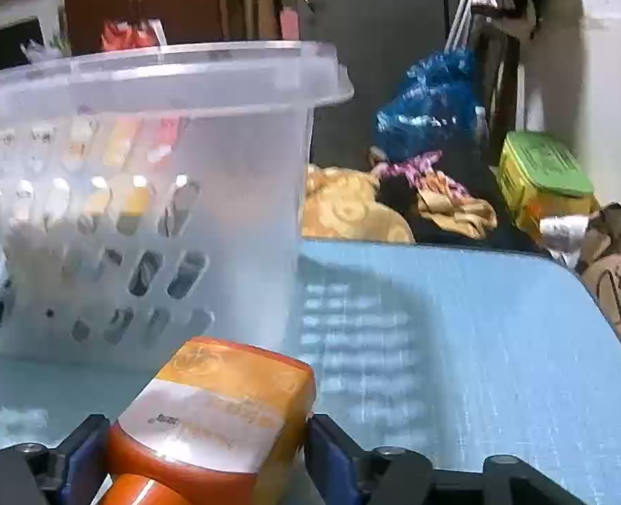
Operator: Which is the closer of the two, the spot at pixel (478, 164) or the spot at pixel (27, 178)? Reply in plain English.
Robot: It looks like the spot at pixel (27, 178) is nearer.
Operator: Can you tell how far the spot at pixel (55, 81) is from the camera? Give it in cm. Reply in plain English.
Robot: It's roughly 14.9 centimeters from the lens.
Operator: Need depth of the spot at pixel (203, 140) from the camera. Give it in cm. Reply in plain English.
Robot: 16.7 centimeters.
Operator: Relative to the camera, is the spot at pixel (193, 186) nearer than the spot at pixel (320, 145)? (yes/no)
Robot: Yes
